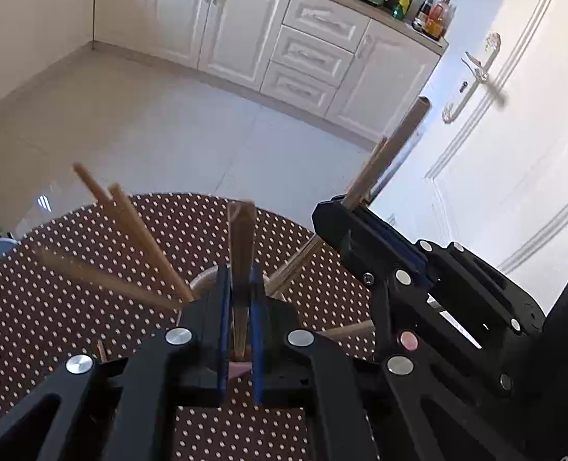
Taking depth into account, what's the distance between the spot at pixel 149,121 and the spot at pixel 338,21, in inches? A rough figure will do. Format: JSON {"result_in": 42}
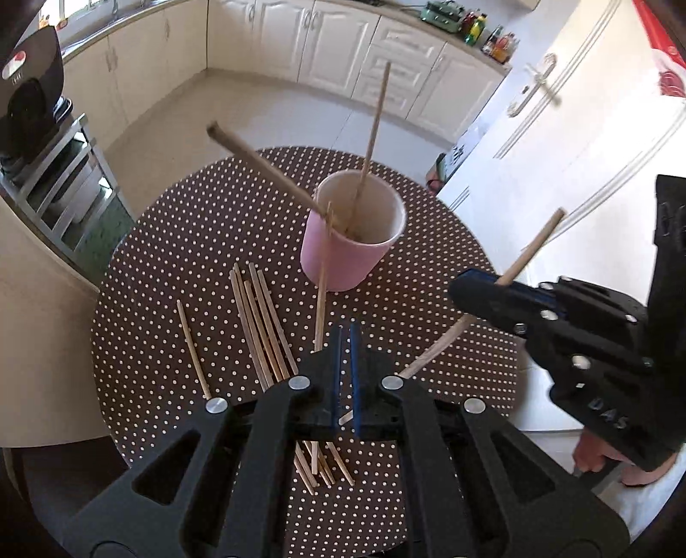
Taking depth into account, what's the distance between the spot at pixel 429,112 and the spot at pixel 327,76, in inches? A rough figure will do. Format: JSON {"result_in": 28}
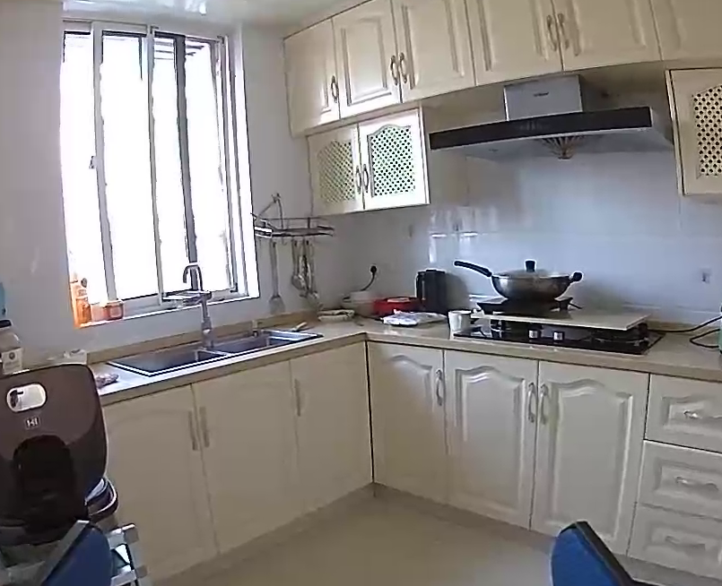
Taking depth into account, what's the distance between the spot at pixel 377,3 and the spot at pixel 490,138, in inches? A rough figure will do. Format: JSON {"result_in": 36}
